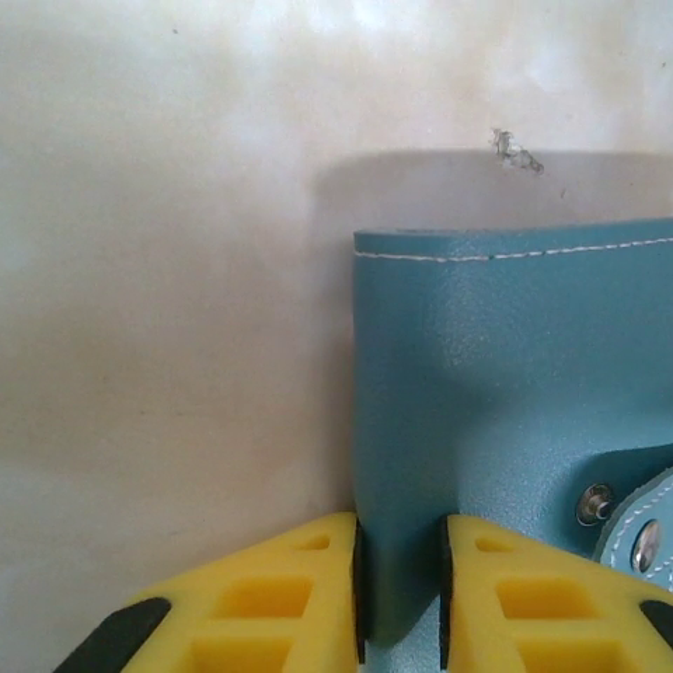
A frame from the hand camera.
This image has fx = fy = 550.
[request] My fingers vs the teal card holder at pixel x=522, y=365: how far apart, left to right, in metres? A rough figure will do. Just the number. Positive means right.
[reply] 0.02
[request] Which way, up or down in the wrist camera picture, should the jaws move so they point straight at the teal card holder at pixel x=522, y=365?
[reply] up
